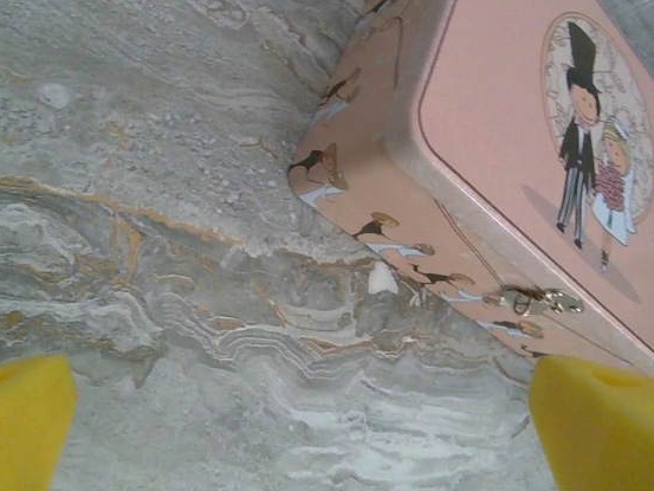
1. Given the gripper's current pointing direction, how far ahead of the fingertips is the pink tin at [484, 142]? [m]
About 0.106 m, forward only.
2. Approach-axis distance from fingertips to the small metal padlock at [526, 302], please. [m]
Estimated 0.113 m.
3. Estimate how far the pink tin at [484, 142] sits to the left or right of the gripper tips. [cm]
It comes to 7.2 cm to the right.
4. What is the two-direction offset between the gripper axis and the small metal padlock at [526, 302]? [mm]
Move the gripper 109 mm to the right and 65 mm down.
